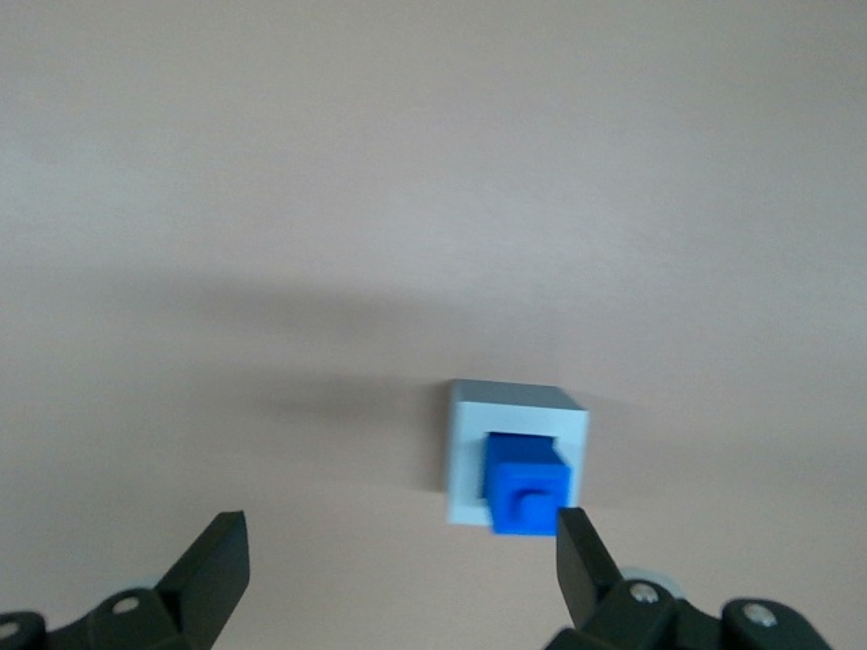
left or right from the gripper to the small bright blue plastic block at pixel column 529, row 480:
right
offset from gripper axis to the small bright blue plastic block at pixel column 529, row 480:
6.2 cm right; 5.8 cm down
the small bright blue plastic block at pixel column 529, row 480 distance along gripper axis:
15.0 cm
